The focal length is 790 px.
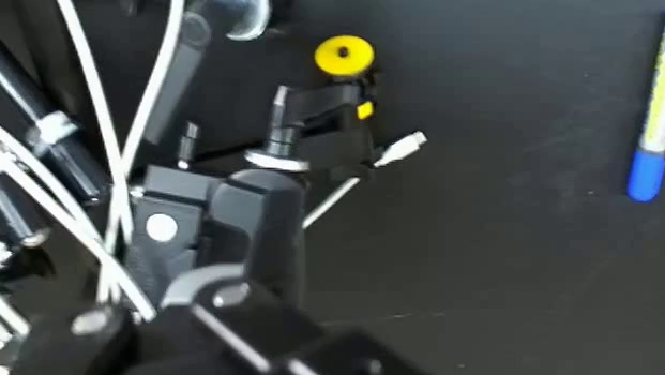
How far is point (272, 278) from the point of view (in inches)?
5.31

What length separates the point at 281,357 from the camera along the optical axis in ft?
0.325

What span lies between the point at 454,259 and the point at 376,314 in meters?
0.080

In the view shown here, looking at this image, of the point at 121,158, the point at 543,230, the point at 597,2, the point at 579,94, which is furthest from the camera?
the point at 543,230

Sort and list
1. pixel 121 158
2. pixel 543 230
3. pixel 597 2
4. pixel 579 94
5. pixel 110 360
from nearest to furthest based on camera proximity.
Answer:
1. pixel 110 360
2. pixel 121 158
3. pixel 597 2
4. pixel 579 94
5. pixel 543 230

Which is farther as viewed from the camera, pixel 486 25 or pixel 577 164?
pixel 577 164

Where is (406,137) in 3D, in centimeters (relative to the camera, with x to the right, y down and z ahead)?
(5.0, -3.4, 52.5)

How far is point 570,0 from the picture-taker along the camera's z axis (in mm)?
467

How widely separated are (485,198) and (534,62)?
0.107 meters

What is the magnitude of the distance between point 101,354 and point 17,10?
362 mm

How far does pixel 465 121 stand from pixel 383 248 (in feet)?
0.391

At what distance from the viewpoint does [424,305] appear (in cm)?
60.3

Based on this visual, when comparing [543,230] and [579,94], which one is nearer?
[579,94]

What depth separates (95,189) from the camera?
0.436 meters

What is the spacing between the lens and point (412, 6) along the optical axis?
481 mm

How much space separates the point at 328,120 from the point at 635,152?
20.4 centimetres

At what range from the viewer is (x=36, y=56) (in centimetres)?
43.8

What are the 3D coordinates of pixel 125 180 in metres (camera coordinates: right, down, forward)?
(-0.112, -0.004, 0.433)

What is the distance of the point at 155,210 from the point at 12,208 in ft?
0.291

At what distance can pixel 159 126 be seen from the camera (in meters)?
0.383

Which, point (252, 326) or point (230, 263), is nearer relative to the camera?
point (252, 326)

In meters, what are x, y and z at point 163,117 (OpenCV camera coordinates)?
(-0.081, -0.034, 0.380)

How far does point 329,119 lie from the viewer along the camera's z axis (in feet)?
1.622
